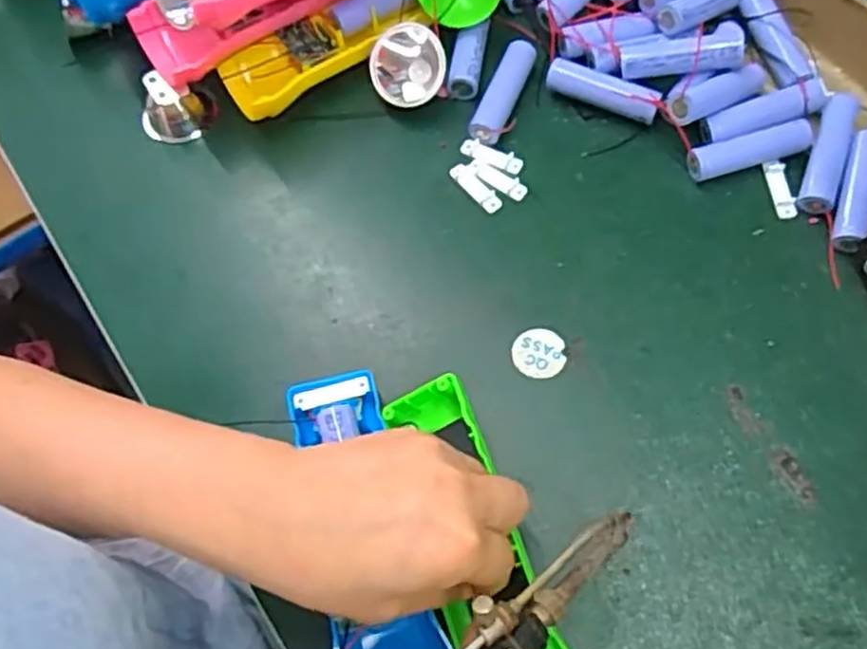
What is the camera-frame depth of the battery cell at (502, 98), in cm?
43.2
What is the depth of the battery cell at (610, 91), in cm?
42.7
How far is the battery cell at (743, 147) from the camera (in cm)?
40.9
